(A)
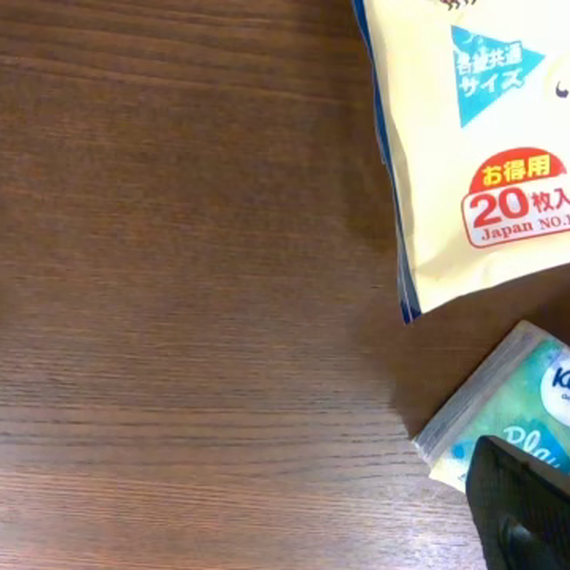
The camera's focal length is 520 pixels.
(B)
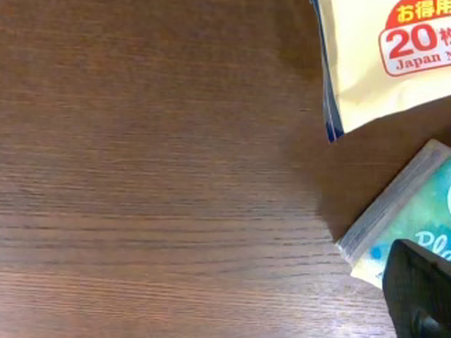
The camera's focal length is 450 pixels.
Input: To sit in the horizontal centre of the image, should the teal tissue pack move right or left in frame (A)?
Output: Left.
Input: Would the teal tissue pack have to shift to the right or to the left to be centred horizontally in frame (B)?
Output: Left.
